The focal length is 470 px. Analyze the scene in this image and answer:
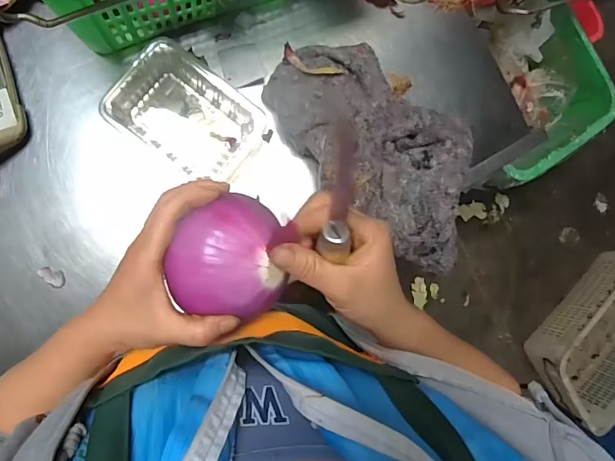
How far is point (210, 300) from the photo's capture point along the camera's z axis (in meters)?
0.287

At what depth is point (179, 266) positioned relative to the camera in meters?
0.292

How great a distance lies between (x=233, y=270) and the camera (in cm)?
28.4

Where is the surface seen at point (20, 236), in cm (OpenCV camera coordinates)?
(-39.2, 1.7, 54.9)

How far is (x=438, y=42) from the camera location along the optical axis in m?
0.639

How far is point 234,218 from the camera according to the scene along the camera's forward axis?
293mm

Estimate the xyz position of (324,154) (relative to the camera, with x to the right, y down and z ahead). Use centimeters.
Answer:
(2.1, -9.1, 54.9)

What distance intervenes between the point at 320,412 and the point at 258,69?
484mm

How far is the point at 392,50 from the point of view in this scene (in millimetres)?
632

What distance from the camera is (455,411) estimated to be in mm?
268

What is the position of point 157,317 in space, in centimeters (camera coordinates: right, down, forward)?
(-9.7, 5.8, 28.7)

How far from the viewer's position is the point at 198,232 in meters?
0.292

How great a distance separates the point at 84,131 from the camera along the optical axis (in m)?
0.560

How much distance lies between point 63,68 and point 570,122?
1120mm

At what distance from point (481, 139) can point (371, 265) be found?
445mm
